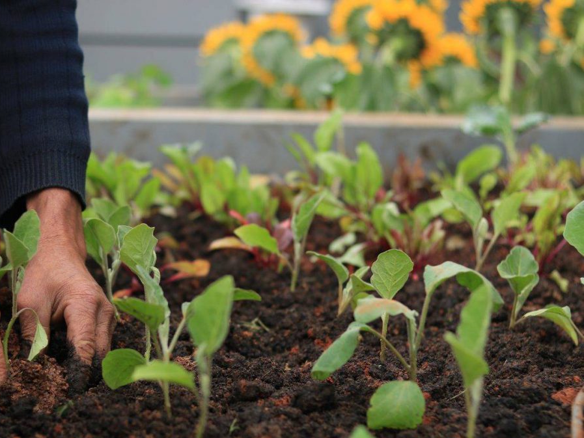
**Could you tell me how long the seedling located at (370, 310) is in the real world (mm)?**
149 mm.

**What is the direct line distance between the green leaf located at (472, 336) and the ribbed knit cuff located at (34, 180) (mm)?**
530 mm.

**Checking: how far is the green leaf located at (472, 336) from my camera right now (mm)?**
889 mm.

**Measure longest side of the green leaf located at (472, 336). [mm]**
77 mm.

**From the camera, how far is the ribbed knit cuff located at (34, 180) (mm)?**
1236 mm.

